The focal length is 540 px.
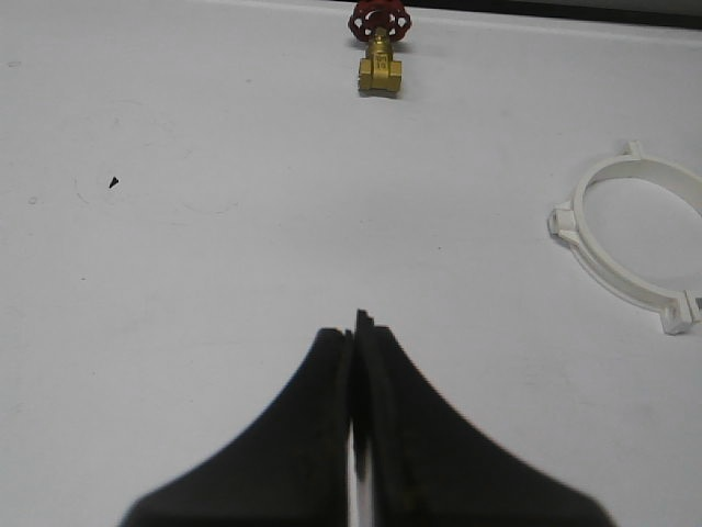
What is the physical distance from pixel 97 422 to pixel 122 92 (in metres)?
0.253

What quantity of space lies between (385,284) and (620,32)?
37.2 cm

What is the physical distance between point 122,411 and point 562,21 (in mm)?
503

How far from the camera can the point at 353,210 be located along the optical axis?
15.06 inches

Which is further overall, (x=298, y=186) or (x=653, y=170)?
(x=653, y=170)

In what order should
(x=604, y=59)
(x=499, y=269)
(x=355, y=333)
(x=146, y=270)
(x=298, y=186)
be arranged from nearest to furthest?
(x=355, y=333) < (x=146, y=270) < (x=499, y=269) < (x=298, y=186) < (x=604, y=59)

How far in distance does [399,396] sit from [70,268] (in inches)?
12.18

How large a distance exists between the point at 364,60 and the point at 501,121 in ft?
0.403

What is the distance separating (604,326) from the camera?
349 mm

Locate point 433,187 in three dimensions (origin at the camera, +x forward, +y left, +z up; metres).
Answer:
(0.400, -0.061, 0.039)

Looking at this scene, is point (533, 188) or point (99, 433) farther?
point (533, 188)

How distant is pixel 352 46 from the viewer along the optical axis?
18.83 inches

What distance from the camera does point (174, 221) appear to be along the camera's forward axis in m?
0.364

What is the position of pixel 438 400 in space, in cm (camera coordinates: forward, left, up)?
(8.9, -1.4, -2.7)

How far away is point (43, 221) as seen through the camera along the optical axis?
355mm

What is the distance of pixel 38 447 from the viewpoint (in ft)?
0.924

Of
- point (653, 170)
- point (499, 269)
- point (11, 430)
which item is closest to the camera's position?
point (11, 430)

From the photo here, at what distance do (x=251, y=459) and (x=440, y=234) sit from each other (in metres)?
0.318

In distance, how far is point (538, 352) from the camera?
33.5 cm

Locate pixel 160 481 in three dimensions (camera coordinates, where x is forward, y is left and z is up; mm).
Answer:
(278, 98, -124)

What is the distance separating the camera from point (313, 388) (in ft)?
0.310

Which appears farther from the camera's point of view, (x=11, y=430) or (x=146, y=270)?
(x=146, y=270)

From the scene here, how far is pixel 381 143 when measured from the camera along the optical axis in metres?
0.419
